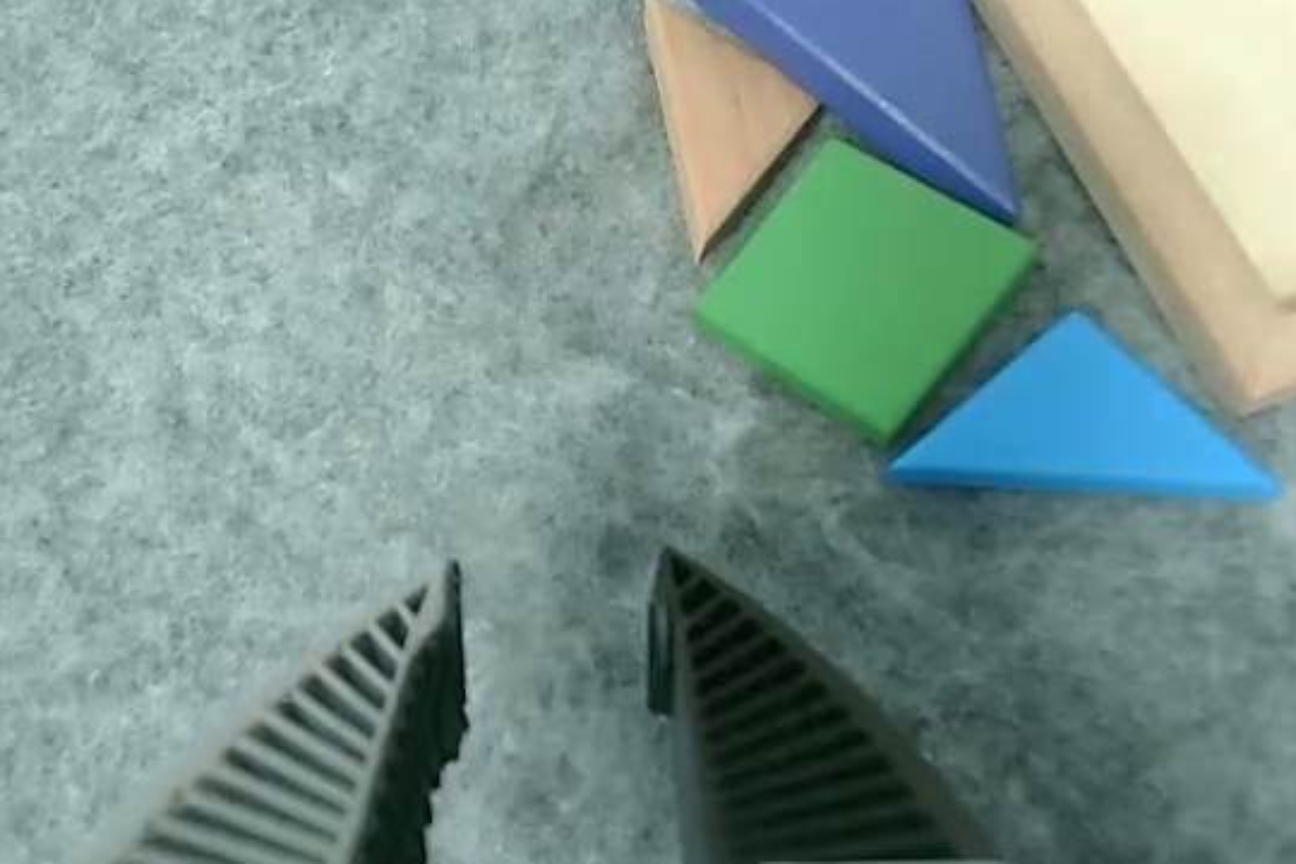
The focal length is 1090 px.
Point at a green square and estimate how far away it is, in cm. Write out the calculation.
Pixel: (865, 286)
Edges: (769, 214), (966, 355)
Apparent size = √((966 - 769)² + (355 - 214)²) = 242 px
Actual size ≈ 3.3 cm
Depth = focal length × actual size / apparent size = 1090 × 3.3 / 242 = 14.9 cm
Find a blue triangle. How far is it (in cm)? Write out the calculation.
Pixel: (1078, 421)
Edges: (1084, 490), (1092, 322)
Apparent size = √((1092 - 1084)² + (490 - 322)²) = 168 px
Actual size ≈ 2.2 cm
Depth = focal length × actual size / apparent size = 1090 × 2.2 / 168 = 14.3 cm
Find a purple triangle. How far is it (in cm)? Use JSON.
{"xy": [860, 44], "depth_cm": 15.7}
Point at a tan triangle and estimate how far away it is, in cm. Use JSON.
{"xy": [723, 109], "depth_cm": 16.5}
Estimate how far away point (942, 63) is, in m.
0.157
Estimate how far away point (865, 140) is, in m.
0.160
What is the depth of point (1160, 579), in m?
0.137
